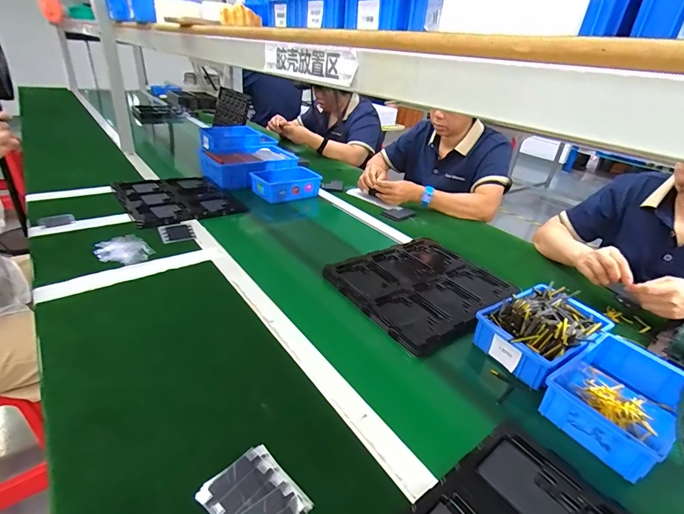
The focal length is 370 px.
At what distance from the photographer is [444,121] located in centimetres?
125.4

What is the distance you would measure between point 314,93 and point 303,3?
1.098 meters

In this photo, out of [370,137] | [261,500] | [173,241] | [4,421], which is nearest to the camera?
[261,500]

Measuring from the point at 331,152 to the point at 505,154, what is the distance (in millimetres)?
747

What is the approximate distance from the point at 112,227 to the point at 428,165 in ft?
3.433

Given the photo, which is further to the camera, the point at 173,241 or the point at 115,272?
the point at 173,241

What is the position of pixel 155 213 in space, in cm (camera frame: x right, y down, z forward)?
(-49.4, -11.4, 96.9)

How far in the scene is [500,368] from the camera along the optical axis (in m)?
0.596

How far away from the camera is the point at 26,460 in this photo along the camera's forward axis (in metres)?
1.194

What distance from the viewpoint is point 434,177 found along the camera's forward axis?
4.424 ft

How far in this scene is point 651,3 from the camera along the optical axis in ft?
1.087

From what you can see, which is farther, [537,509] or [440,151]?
[440,151]

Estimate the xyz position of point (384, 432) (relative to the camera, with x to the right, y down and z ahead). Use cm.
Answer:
(5.5, 22.6, 47.0)

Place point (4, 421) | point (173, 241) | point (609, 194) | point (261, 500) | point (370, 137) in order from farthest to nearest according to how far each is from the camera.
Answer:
point (370, 137) → point (4, 421) → point (609, 194) → point (173, 241) → point (261, 500)

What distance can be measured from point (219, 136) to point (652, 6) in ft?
4.075

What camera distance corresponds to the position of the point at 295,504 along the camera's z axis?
0.382 m

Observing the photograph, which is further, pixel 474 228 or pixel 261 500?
pixel 474 228

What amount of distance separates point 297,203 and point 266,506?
90.3 cm

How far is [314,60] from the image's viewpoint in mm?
449

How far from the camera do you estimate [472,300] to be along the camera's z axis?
2.417 feet

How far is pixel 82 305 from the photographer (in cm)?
62.3

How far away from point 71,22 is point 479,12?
2.229 m

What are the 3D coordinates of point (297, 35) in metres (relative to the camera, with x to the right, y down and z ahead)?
(-0.056, -0.282, 0.465)
